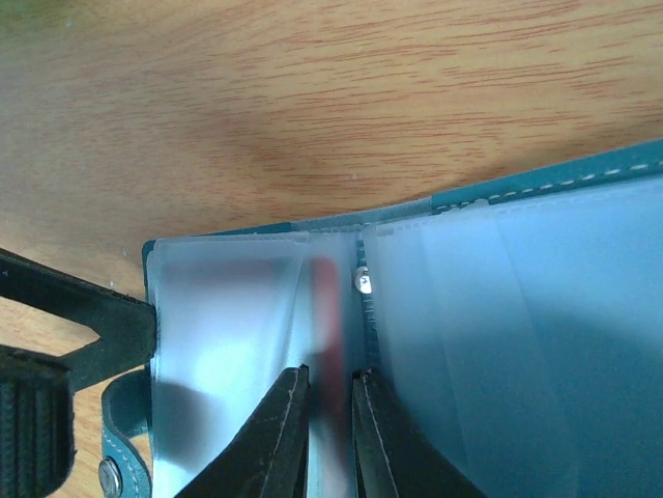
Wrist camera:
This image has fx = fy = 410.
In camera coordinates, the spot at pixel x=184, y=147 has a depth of 13.0 cm.
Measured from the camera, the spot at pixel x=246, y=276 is 10.3 cm away.
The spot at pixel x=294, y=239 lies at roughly 9.6 cm from the camera.
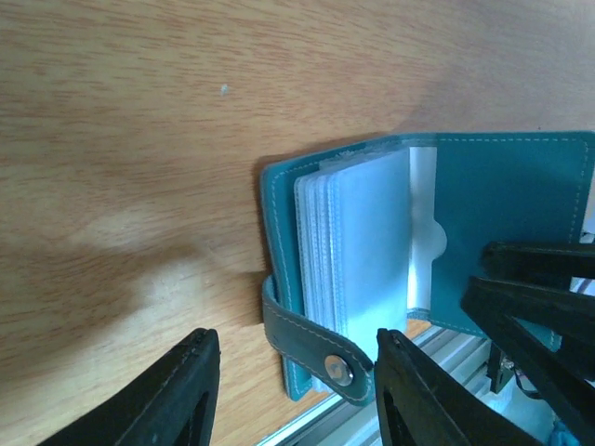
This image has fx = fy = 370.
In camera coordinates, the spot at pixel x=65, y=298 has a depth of 9.4 cm.
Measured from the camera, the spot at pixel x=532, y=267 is 14.8 cm away.
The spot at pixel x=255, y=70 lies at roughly 11.8 cm from the camera.
